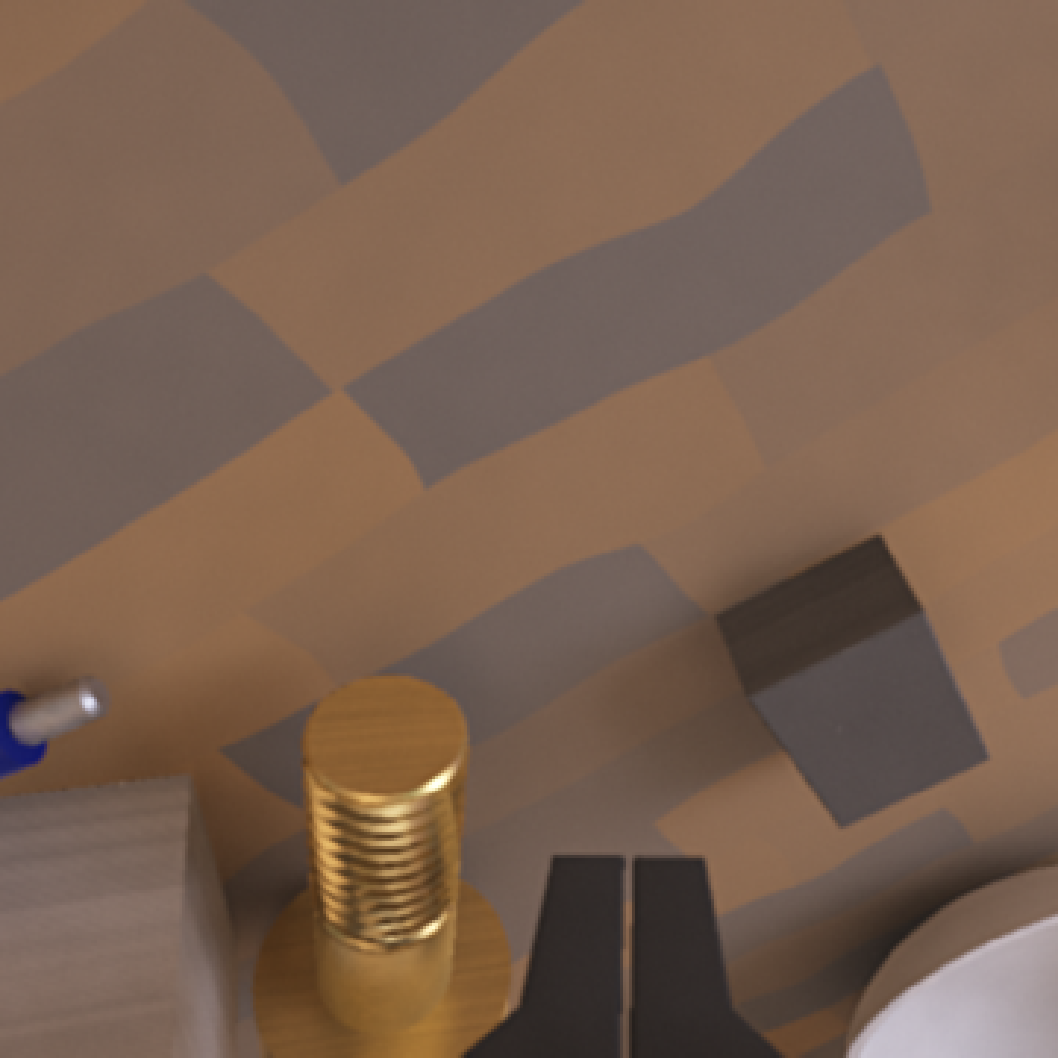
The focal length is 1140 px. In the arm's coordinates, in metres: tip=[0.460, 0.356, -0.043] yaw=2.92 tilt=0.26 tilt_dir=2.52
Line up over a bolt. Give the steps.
Bolt: pixel (383, 891)
Spot straight below the gripper: (564, 637)
Offset right in the image ≈ -0.029 m
Offset up in the image ≈ -0.010 m
Image right, in the arm's axes = (cos(yaw), sin(yaw)) = (cos(2.92), sin(2.92)) = (-0.976, 0.220)
Image up, in the arm's axes = (-sin(yaw), cos(yaw)) = (-0.220, -0.976)
Move = offset right · image right + offset up · image up = -0.029 · (-0.976, 0.220) + (-0.010) · (-0.220, -0.976) = (0.031, 0.003) m
Target = tip + move = (0.460, 0.356) + (0.031, 0.003) = (0.491, 0.359) m
Length of the move = √(0.031² + 0.003²) = 0.031 m
Already lined up (within 0.02 m)? 0.031 ≥ 0.02, so no
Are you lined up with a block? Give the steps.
Block: pixel (853, 683)
Spot straight below the gripper: (564, 637)
Offset right in the image ≈ 0.037 m
Offset up in the image ≈ 0.000 m
Image right, in the arm's axes = (cos(yaw), sin(yaw)) = (cos(2.92), sin(2.92)) = (-0.976, 0.220)
Image up, in the arm's axes = (-sin(yaw), cos(yaw)) = (-0.220, -0.976)
Move = offset right · image right + offset up · image up = 0.037 · (-0.976, 0.220) + 0.000 · (-0.220, -0.976) = (-0.036, 0.008) m
Target = tip + move = (0.460, 0.356) + (-0.036, 0.008) = (0.424, 0.364) m
Length of the move = √((-0.036)² + 0.008²) = 0.037 m
Lined up (within 0.02 m)? 0.037 ≥ 0.02, so no
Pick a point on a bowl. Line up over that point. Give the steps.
Bowl: pixel (1050, 971)
Spot straight below the gripper: (564, 637)
Offset right in the image ≈ 0.113 m
Offset up in the image ≈ -0.141 m
Image right, in the arm's axes = (cos(yaw), sin(yaw)) = (cos(2.92), sin(2.92)) = (-0.976, 0.220)
Image up, in the arm's axes = (-sin(yaw), cos(yaw)) = (-0.220, -0.976)
Move = offset right · image right + offset up · image up = 0.113 · (-0.976, 0.220) + (-0.141) · (-0.220, -0.976) = (-0.079, 0.162) m
Target = tip + move = (0.460, 0.356) + (-0.079, 0.162) = (0.381, 0.518) m
Length of the move = √((-0.079)² + 0.162²) = 0.180 m
Already lined up (within 0.02 m)? 0.180 ≥ 0.02, so no
